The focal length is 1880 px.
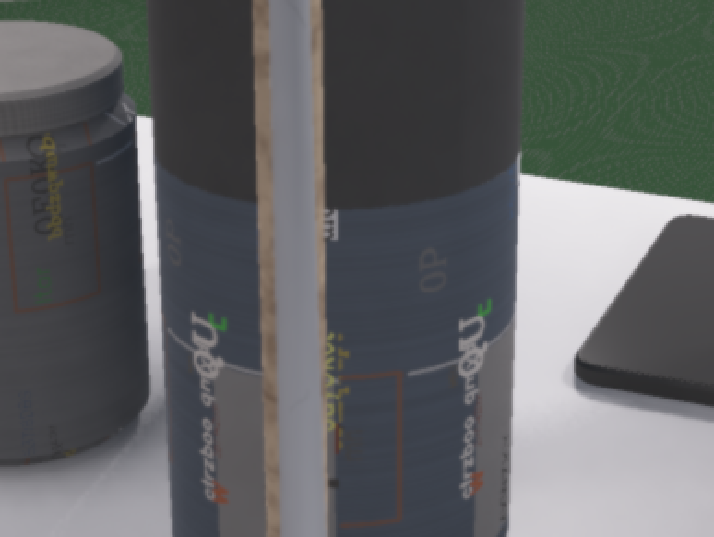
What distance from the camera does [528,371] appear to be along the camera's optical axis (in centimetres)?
68.2

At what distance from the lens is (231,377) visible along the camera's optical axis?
437 millimetres

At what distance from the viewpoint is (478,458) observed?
45.5 centimetres

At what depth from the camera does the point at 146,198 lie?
33.10 inches

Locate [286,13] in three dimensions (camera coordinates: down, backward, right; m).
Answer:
(-0.039, -0.288, -0.011)

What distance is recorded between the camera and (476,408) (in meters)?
0.448

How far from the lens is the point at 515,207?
17.55 inches

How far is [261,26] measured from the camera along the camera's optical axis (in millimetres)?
332

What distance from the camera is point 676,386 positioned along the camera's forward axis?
0.658 meters

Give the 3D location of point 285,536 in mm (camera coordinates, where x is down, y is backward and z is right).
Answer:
(37, -259, -10)

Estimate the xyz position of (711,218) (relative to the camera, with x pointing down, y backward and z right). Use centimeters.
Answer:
(-2.1, -79.5, 15.0)

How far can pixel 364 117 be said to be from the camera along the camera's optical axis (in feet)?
1.325
